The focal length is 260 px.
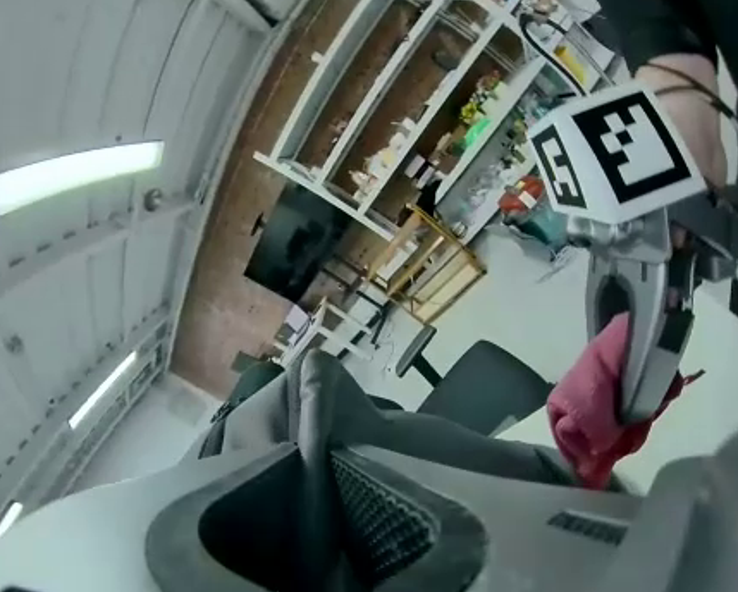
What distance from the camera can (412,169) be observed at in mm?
2394

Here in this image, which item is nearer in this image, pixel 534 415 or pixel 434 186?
pixel 534 415

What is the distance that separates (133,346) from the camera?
8.859 ft

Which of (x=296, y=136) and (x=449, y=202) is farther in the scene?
(x=449, y=202)

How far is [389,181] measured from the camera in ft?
8.813

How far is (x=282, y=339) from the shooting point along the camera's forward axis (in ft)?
11.765

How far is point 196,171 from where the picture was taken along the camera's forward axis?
2.540m

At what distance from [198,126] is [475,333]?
3.228m

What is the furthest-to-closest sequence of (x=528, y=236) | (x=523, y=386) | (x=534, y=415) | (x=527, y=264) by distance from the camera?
1. (x=527, y=264)
2. (x=528, y=236)
3. (x=523, y=386)
4. (x=534, y=415)

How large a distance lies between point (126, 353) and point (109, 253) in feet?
5.523

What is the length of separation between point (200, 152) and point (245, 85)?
930mm

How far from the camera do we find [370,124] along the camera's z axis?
234.0 cm

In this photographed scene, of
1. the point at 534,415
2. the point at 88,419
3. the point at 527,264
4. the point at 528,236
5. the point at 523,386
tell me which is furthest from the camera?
the point at 88,419

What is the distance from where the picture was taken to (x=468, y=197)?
2528mm

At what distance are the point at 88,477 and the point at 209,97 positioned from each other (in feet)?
17.908

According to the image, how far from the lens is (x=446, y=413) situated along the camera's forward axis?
98.9 centimetres

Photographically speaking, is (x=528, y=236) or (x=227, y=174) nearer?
(x=528, y=236)

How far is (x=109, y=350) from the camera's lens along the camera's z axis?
2.398 metres

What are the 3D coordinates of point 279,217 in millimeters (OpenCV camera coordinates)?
(-886, -818, 2519)

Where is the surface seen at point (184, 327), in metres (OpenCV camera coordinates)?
(-3.063, 0.505, 3.663)

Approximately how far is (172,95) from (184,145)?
661 millimetres

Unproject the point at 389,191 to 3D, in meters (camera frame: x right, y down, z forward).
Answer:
(0.240, -1.100, 2.739)

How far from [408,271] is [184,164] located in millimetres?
2639
